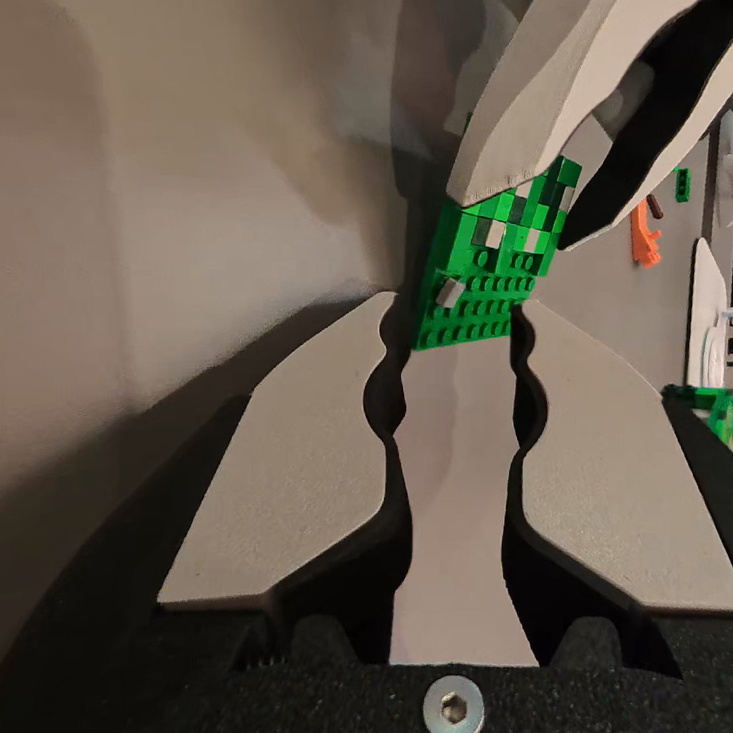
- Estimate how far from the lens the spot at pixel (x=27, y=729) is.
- 2.3in
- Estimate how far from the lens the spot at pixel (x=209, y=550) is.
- 2.9in
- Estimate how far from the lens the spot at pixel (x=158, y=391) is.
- 4.2in
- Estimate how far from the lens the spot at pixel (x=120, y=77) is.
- 3.9in
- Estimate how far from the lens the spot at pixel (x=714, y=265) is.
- 18.8in
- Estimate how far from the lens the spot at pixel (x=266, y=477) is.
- 3.2in
